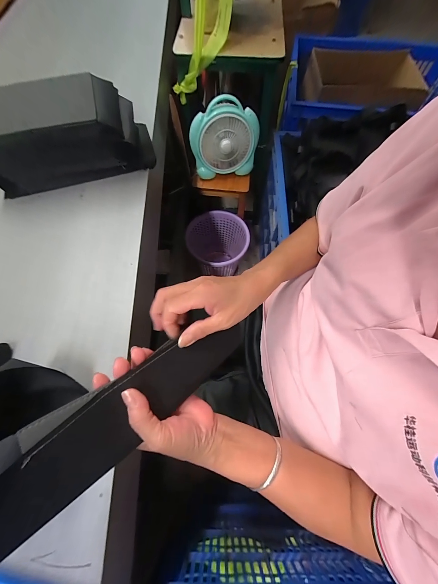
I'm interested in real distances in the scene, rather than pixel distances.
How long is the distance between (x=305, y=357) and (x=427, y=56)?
1.906m

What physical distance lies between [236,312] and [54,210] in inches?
18.77

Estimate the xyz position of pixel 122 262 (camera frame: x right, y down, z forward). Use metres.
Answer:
(-0.255, -0.078, 0.626)

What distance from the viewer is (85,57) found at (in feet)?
3.470

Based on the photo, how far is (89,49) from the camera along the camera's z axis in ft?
3.333

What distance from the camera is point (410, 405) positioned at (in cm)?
19.6

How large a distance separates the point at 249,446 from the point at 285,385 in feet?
0.335

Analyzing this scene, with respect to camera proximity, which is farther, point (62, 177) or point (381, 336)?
point (62, 177)

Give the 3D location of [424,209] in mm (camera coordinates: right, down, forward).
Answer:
(168, -67, 192)

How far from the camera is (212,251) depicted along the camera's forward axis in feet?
4.050

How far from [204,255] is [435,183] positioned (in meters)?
1.078

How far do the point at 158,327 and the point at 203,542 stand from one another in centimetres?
55.2

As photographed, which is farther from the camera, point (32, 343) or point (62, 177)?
point (32, 343)

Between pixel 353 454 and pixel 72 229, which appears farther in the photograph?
pixel 72 229

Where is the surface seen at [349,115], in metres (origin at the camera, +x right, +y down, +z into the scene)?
(0.549, -0.743, 0.990)

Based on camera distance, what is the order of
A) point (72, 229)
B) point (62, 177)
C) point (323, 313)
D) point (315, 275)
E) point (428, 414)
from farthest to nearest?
point (72, 229), point (62, 177), point (315, 275), point (323, 313), point (428, 414)

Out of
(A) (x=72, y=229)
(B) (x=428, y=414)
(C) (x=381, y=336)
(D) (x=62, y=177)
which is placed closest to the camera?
(B) (x=428, y=414)

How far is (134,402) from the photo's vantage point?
0.773 ft

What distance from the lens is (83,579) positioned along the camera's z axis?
27.0cm

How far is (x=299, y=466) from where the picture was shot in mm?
284

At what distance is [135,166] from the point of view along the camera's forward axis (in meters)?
0.500

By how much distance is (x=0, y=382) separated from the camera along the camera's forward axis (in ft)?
0.897

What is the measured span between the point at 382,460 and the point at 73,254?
668 mm
